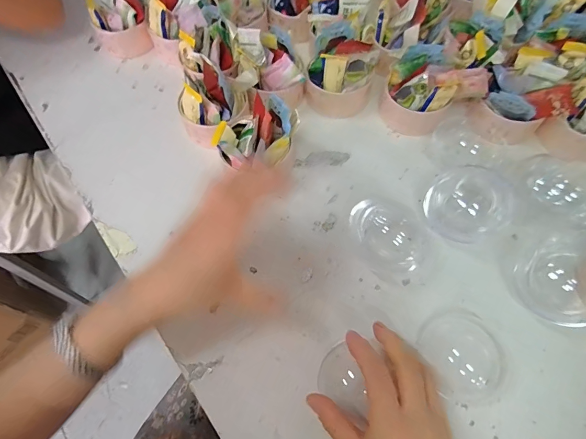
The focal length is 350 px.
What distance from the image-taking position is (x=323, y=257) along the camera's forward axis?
0.382 metres

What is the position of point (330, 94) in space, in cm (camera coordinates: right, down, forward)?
(4.7, -15.4, 43.7)

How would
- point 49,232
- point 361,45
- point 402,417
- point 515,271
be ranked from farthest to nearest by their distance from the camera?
point 49,232 > point 361,45 > point 515,271 > point 402,417

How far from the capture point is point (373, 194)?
1.359 feet

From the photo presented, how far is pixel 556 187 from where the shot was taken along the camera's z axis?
0.375 metres

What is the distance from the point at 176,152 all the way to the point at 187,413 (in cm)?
35.9

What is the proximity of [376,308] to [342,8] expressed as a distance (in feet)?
1.224

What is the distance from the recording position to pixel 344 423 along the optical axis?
0.908ft

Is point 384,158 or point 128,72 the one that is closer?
point 384,158

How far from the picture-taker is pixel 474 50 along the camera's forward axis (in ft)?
1.400

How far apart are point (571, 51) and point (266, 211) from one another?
39.7 cm

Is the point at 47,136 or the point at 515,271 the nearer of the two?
the point at 515,271

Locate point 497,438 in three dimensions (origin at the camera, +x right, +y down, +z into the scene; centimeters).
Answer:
(17.7, 18.9, 30.6)

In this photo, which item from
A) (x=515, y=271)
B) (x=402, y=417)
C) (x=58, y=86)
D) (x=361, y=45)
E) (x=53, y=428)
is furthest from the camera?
(x=58, y=86)

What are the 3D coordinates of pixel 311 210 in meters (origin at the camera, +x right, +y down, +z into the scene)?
(0.021, -0.011, 0.409)

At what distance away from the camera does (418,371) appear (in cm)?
28.1

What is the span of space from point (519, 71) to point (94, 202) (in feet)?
1.707

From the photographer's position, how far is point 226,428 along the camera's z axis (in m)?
0.314

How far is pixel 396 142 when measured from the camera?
44.7cm

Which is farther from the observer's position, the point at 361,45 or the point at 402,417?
the point at 361,45

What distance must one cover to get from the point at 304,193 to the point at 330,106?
0.395ft

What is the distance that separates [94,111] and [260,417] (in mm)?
426

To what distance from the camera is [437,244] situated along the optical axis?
0.381m
